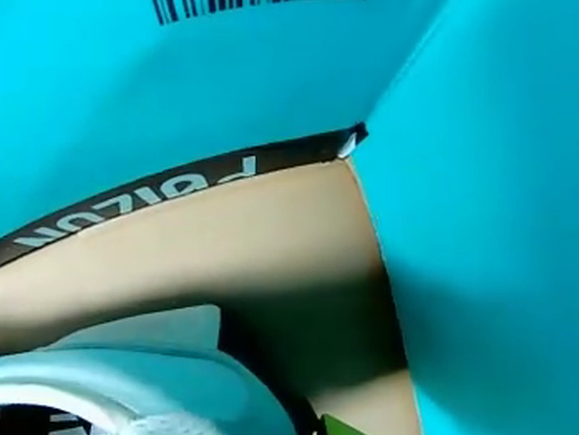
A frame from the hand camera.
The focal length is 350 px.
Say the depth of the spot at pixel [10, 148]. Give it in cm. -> 7.1 centimetres
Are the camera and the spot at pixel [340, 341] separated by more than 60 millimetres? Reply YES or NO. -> YES
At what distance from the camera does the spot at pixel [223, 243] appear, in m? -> 0.154 metres
